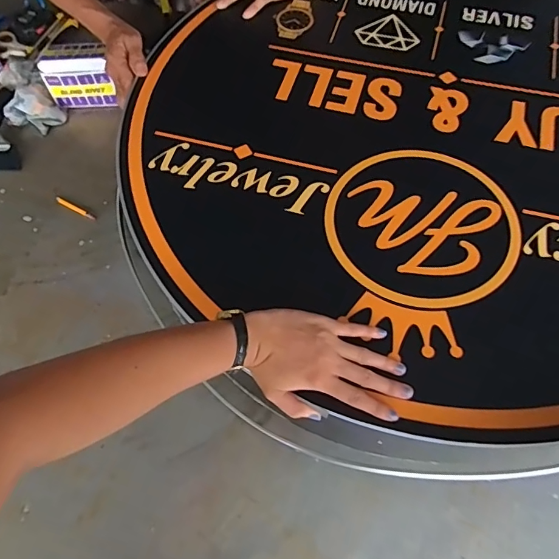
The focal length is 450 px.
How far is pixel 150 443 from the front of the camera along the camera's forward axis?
593 mm

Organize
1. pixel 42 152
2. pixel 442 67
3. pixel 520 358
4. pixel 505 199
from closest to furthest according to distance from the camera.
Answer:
1. pixel 520 358
2. pixel 505 199
3. pixel 442 67
4. pixel 42 152

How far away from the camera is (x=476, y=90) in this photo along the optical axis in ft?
2.226

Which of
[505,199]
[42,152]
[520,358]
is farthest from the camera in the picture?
[42,152]

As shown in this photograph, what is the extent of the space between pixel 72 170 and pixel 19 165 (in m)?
0.102

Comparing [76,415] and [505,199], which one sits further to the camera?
[505,199]

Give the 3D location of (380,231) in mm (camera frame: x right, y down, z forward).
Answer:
(125, -59, 563)

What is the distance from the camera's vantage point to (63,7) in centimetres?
75.4

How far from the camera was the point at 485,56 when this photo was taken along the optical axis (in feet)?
2.345

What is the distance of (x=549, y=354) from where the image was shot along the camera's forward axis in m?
0.516

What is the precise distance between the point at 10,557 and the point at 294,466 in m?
0.356

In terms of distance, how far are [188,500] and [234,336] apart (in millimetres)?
269

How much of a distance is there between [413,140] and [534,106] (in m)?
0.196

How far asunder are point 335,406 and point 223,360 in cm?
12.4

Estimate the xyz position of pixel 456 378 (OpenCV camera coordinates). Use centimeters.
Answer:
(21.9, 12.3, 56.2)

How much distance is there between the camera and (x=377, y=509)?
21.75 inches

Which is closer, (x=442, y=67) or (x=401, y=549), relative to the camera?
(x=401, y=549)

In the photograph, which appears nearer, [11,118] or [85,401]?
[85,401]

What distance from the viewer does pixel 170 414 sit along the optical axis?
60.4 cm

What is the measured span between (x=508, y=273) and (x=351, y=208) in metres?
0.201

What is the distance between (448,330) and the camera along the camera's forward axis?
495mm

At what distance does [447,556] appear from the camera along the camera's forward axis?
0.529 meters

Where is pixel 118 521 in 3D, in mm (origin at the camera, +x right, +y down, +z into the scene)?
(-199, 298, 558)
